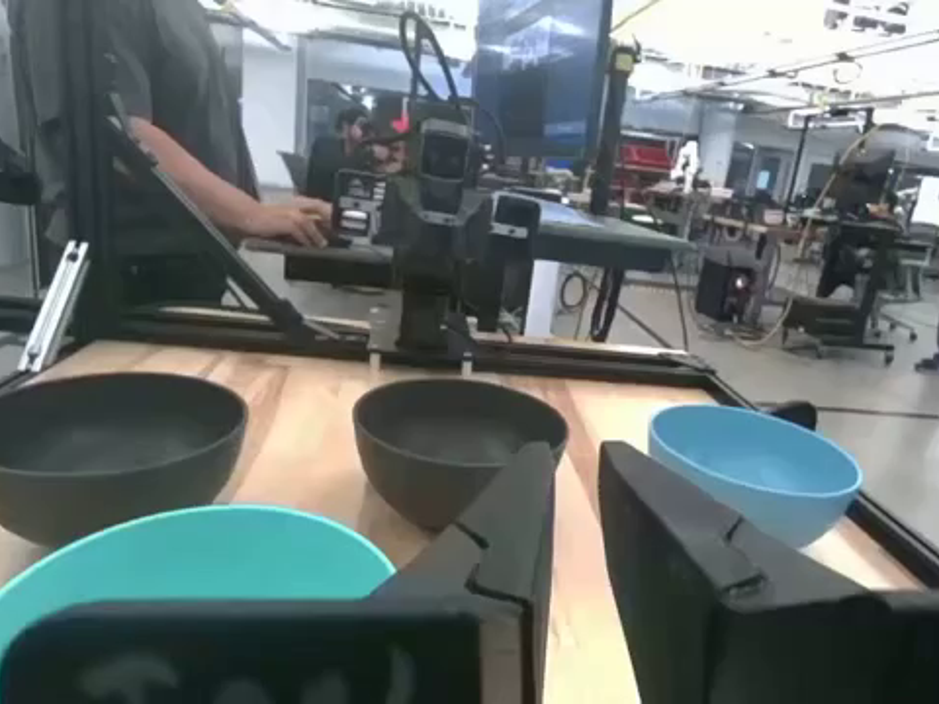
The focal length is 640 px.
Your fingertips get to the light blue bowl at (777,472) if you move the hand eight inches right, eight inches down and fourteen inches forward.
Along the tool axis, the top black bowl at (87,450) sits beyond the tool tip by ten inches.
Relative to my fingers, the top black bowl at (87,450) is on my left.
